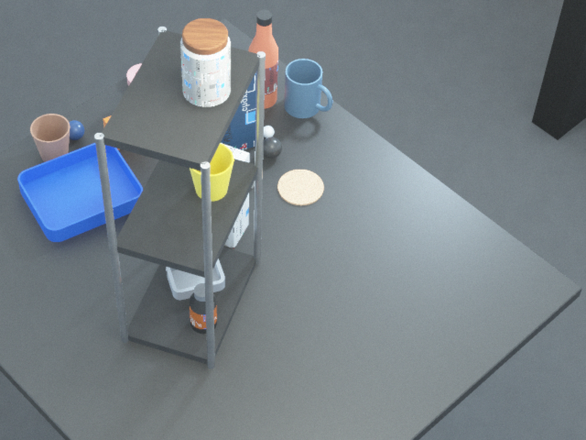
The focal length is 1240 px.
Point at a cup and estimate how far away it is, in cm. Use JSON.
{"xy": [50, 136], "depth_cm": 247.7}
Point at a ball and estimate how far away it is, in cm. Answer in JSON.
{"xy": [272, 148], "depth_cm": 246.3}
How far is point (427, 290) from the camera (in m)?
2.30
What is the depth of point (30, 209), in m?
2.39
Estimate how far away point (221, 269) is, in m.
2.27
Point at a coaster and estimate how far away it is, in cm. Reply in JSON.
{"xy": [300, 187], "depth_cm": 244.4}
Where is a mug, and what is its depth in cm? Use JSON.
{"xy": [304, 89], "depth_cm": 250.2}
